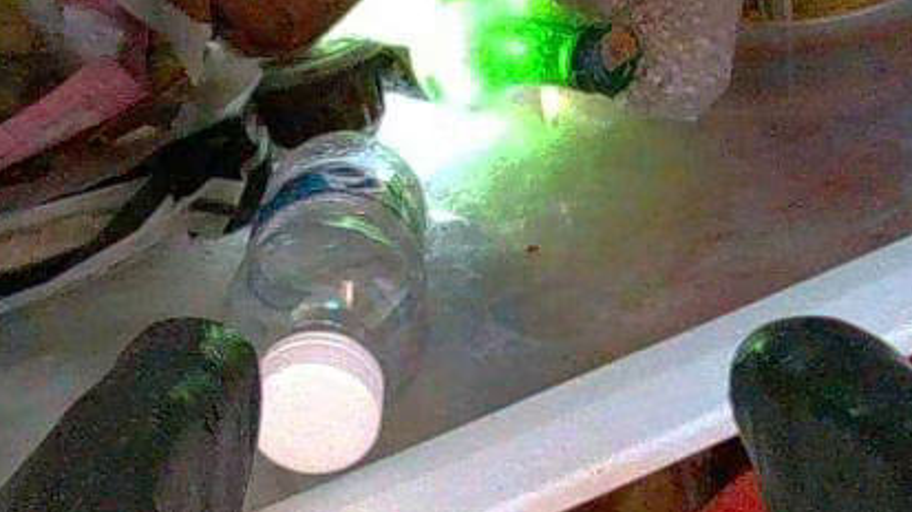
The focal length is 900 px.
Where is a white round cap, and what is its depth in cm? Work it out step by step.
Position in the image: (325, 387)
Opposite edges: (319, 473), (323, 332)
Apparent span = sqrt((323 - 319)^2 + (473 - 332)^2) = 141 px
Real span: about 3.2 cm
Depth = focal length * real span / apparent span = 900 * 3.2 / 141 = 20.4 cm
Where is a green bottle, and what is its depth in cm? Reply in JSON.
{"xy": [482, 45], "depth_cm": 42.2}
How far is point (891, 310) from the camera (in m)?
0.220
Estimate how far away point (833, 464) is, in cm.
8.0
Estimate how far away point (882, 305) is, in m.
0.222
